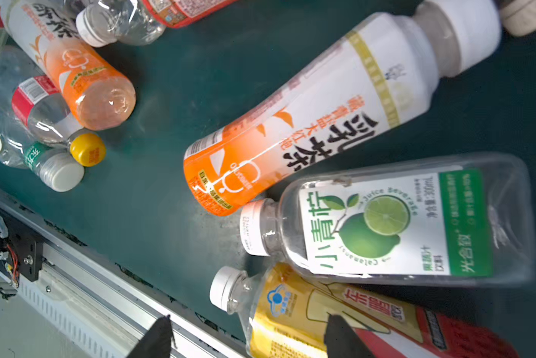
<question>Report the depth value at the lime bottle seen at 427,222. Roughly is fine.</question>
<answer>0.14 metres.</answer>
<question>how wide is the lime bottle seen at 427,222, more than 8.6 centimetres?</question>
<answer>no</answer>
